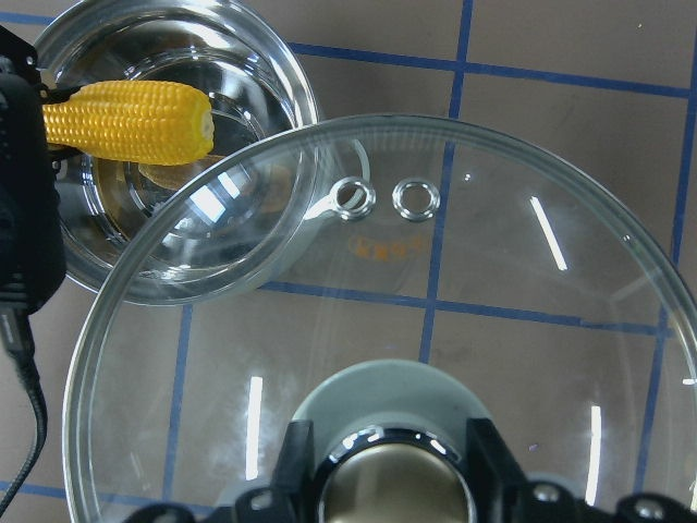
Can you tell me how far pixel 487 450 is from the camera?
0.133 metres

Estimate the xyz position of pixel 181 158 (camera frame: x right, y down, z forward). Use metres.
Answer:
(-0.114, -0.066, 0.331)

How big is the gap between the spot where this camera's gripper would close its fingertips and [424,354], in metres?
0.336

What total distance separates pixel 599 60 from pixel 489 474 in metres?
0.492

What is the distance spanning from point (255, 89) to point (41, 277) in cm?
28.0

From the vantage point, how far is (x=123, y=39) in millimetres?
396

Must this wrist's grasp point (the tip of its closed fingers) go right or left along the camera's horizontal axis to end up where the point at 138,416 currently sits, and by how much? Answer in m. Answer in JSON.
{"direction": "left", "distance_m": 0.103}

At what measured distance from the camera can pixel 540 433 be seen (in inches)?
18.28

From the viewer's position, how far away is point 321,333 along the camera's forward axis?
43.6cm

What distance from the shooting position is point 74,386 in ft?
0.622

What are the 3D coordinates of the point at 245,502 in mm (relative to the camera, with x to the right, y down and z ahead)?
(-24, 53, 109)

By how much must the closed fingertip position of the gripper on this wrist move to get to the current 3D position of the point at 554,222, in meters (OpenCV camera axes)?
(0.070, -0.074, 0.044)

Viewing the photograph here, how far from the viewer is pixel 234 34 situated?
0.383 metres

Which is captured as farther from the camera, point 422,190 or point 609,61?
point 609,61

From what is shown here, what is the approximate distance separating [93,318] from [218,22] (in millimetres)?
277

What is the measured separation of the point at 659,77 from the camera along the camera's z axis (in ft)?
1.627

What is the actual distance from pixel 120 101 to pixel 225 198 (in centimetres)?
16.2

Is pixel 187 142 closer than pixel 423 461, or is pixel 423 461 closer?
pixel 423 461

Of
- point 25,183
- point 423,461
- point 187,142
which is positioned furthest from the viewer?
point 187,142

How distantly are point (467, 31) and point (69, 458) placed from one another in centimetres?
48.2

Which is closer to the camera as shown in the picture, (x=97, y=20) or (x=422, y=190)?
(x=422, y=190)

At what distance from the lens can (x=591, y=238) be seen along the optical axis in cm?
19.4

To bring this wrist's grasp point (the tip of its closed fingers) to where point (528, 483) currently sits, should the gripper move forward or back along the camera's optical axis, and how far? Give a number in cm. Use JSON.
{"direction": "back", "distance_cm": 4.6}

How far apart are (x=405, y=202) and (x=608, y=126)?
1.224ft

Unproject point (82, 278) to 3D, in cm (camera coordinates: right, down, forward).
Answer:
(-20.7, 1.5, 38.1)

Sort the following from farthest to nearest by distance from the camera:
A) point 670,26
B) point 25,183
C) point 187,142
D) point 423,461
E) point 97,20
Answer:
1. point 670,26
2. point 97,20
3. point 187,142
4. point 25,183
5. point 423,461

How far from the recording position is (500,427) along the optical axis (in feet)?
1.589
